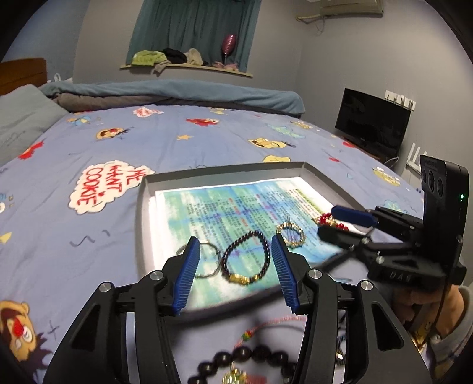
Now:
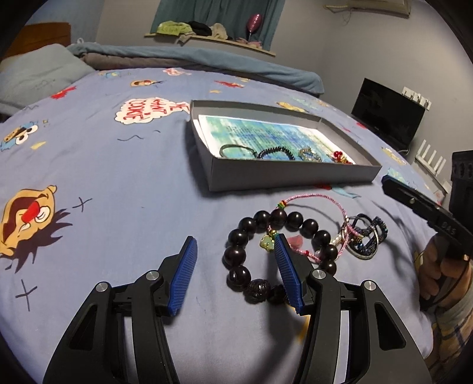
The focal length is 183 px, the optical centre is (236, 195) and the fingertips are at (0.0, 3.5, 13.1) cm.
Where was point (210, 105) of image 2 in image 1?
[167, 178]
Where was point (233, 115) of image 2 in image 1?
[197, 184]
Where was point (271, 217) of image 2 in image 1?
[233, 356]
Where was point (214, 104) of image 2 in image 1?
[170, 175]
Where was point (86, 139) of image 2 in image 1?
[43, 238]
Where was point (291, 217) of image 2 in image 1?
[256, 353]
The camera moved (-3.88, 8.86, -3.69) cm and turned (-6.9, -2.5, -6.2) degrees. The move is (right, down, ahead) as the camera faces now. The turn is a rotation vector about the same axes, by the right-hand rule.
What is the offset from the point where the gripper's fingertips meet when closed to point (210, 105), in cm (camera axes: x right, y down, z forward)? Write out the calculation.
Match in image 1: (167, 178)
Lens distortion: too large to triangulate
Estimated depth ≈ 27.9 cm
Right of the camera ≈ -4.4 cm
Down from the camera ≈ -15.1 cm
Offset = (right, down, depth) - fingertips = (-4.4, -15.1, 27.9) - (0.0, 3.5, 13.1) = (-4.4, -18.6, 14.8) cm
Between the fingers? no
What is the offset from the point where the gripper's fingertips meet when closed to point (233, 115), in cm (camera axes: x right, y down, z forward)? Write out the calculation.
Match in image 1: (197, 184)
Lens distortion: too large to triangulate
Estimated depth ≈ 30.4 cm
Right of the camera ≈ -0.5 cm
Down from the camera ≈ -14.2 cm
Offset = (right, down, depth) - fingertips = (-0.5, -14.2, 30.4) - (0.0, 3.5, 13.1) = (-0.5, -17.7, 17.3) cm
Between the fingers? no
